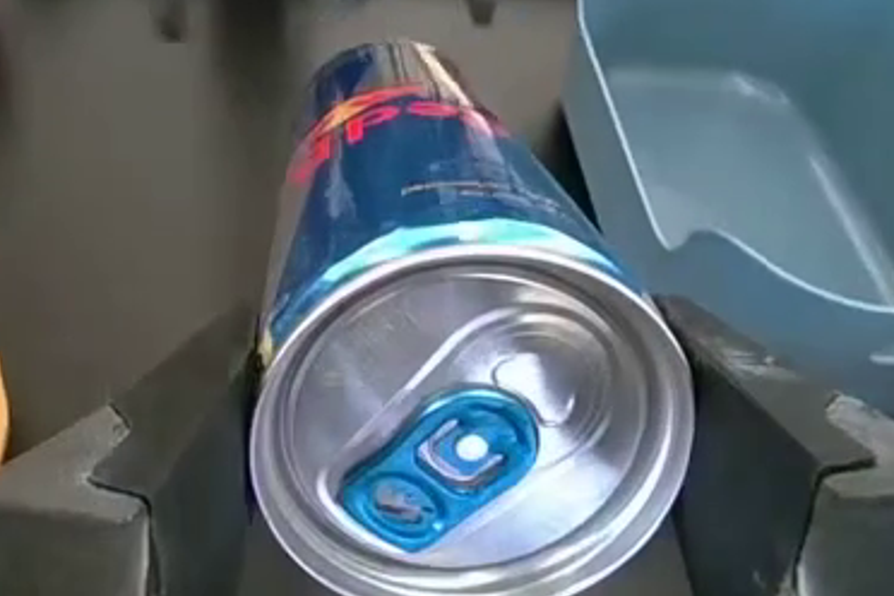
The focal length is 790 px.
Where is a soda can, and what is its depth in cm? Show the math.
Location: (474, 419)
Endpoints: (264, 309), (686, 367)
Span in the image = sqrt((686 - 264)^2 + (367 - 309)^2) = 426 px
Physical span: about 4.7 cm
Depth = focal length * physical span / span in the image = 790 * 4.7 / 426 = 8.7 cm
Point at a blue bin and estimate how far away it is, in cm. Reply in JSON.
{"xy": [849, 162], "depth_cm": 44.6}
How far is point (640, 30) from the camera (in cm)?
47.8
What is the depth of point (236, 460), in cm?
8.6
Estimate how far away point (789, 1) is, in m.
0.457
